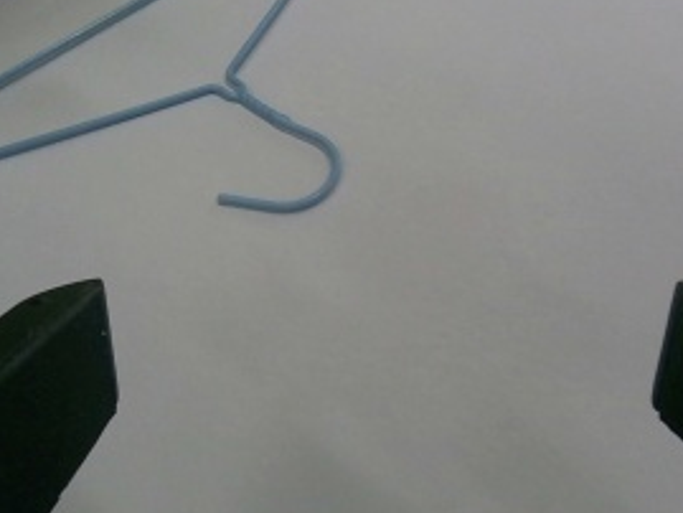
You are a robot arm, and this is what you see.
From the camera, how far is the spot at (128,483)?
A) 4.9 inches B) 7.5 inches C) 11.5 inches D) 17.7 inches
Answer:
B)
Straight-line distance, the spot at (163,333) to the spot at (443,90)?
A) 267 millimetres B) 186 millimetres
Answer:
B)
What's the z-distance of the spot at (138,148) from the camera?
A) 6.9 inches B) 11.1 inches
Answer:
B)
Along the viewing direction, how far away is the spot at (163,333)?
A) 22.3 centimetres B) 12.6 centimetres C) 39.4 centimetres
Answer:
A)
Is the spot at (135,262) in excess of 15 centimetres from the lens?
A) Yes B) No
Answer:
A)
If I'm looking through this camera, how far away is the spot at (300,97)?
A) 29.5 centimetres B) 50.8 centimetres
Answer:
A)
